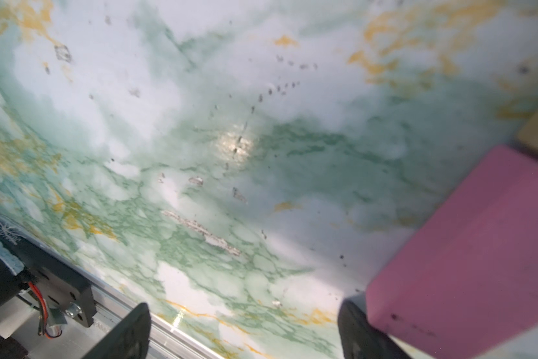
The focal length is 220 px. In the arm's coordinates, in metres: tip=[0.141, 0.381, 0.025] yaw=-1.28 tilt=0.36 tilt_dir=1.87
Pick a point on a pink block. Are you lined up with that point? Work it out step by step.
Pink block: pixel (454, 295)
Going straight down, the gripper lands at: (253, 282)
Gap right in the image ≈ 0.062 m
Gap up in the image ≈ 0.037 m (as if seen from straight overhead; perspective puts the point's pixel below the landing spot)
Image right, in the arm's axes = (cos(yaw), sin(yaw)) = (cos(-1.28), sin(-1.28)) = (0.287, -0.958)
Image up, in the arm's axes = (-sin(yaw), cos(yaw)) = (0.958, 0.287)
Move = gap right × image right + gap up × image up = 0.062 × (0.287, -0.958) + 0.037 × (0.958, 0.287) = (0.053, -0.049) m
New position = tip + move = (0.141, 0.381) + (0.053, -0.049) = (0.194, 0.332) m
Distance to move = √(0.053² + (-0.049)²) = 0.072 m
Lined up (within 0.02 m)? 0.072 ≥ 0.02, so no
